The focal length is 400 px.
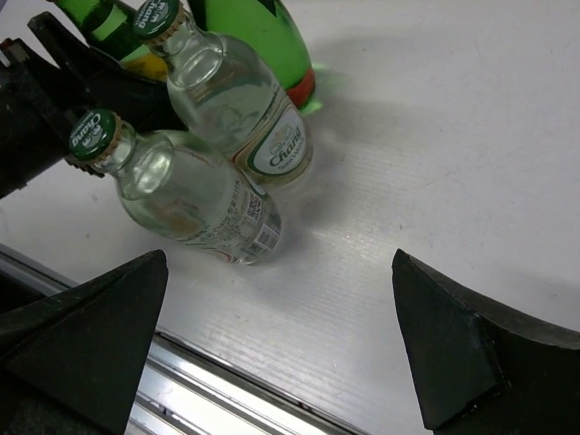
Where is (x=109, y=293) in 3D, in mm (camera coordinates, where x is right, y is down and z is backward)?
(-48, 20, -104)

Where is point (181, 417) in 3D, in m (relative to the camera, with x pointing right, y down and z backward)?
(-0.083, 0.152, -0.300)

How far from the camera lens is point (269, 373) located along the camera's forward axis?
285 millimetres

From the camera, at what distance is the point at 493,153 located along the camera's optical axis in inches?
10.75

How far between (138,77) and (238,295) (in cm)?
17.4

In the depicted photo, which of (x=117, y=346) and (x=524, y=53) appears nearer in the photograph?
(x=117, y=346)

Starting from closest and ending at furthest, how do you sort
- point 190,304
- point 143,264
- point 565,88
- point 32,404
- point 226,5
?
point 32,404 → point 143,264 → point 226,5 → point 565,88 → point 190,304

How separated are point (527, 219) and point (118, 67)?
0.276 meters

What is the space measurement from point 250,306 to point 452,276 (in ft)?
0.488

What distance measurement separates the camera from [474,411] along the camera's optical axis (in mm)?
83

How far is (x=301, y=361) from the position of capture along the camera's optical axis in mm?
279

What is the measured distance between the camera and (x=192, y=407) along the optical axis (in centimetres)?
29.9

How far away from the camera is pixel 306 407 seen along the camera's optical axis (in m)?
0.269

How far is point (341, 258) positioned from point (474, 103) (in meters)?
0.151

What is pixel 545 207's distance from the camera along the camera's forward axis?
9.85 inches

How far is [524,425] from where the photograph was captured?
0.067 metres

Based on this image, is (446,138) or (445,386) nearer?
(445,386)

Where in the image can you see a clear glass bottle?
(234, 96)
